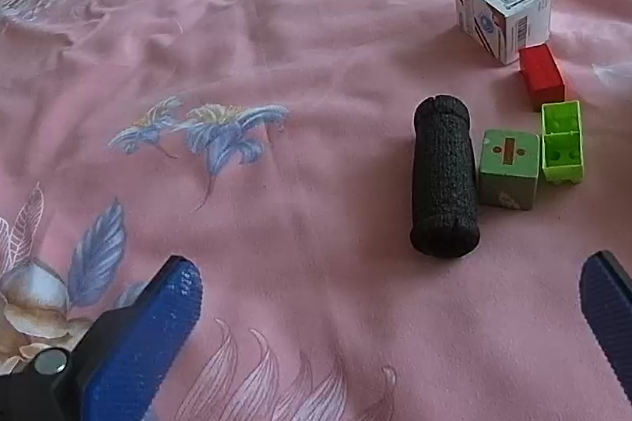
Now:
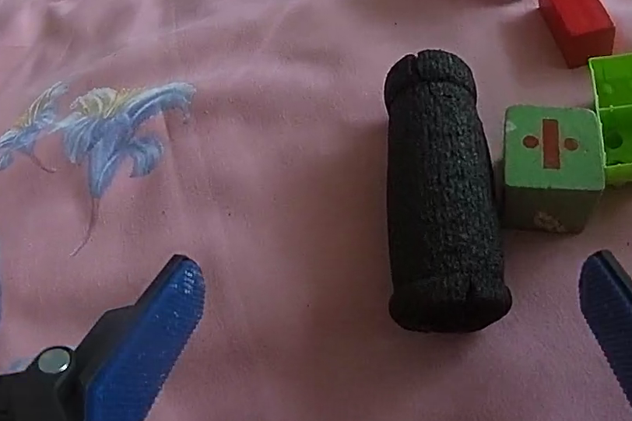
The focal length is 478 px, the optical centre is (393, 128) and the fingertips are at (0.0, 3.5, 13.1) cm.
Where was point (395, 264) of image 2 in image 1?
[415, 210]
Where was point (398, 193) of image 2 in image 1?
[419, 173]
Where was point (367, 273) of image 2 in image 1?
[398, 221]
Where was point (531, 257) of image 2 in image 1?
[495, 219]
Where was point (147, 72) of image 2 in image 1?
[249, 96]
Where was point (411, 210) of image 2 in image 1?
[425, 182]
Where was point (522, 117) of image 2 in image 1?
[494, 136]
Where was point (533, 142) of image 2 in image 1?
[498, 149]
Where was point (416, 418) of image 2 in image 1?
[421, 304]
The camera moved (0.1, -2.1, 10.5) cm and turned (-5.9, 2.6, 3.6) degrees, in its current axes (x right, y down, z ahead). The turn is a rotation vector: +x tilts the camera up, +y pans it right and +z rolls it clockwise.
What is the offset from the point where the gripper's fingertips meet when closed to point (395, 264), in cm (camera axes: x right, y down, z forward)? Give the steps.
In image 1: (415, 210)
Lens distortion: small
With the camera's turn undone = (415, 210) rotated by (5.9, -2.6, -3.6) degrees = (397, 159)
Parallax in y = 159 - 264 = -105 px
Pixels from centre = 159 - 128 = 31 px
Depth = (focal length · move down - pixels from centre · move ahead) / parallax = (478 · (-2.1) - 31 · 10.5) / (-105) = (-1003.8 - 325.5) / (-105) = -1329.3 / (-105) = 12.7 cm
Right of the camera = (x - centre x) · depth / focal length = (395 - 393) · 12.7 / 478 = 0.1 cm
Down from the camera = (y - centre y) · depth / focal length = (264 - 128) · 12.7 / 478 = 3.6 cm
From the fingertips = (right, down, depth) - fingertips = (0.1, 3.6, 12.7) - (0.0, 3.5, 13.1) = (0.1, 0.1, -0.4) cm
Between the fingers? yes
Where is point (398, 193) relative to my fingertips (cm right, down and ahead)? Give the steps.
In image 1: (419, 173)
Lens distortion: small
With the camera's turn undone = (419, 173) rotated by (5.9, -2.6, -3.6) degrees = (398, 123)
Parallax in y = 123 - 193 = -70 px
Pixels from centre = 123 - 128 = -5 px
Depth = (focal length · move down - pixels from centre · move ahead) / parallax = (478 · (-2.1) - (-5) · 10.5) / (-70) = (-1003.8 - (-52.5)) / (-70) = -951.3 / (-70) = 13.6 cm
Right of the camera = (x - centre x) · depth / focal length = (398 - 393) · 13.6 / 478 = 0.1 cm
Down from the camera = (y - centre y) · depth / focal length = (193 - 128) · 13.6 / 478 = 1.8 cm
From the fingertips = (right, down, depth) - fingertips = (0.1, 1.8, 13.6) - (0.0, 3.5, 13.1) = (0.1, -1.7, 0.5) cm
Between the fingers? maybe
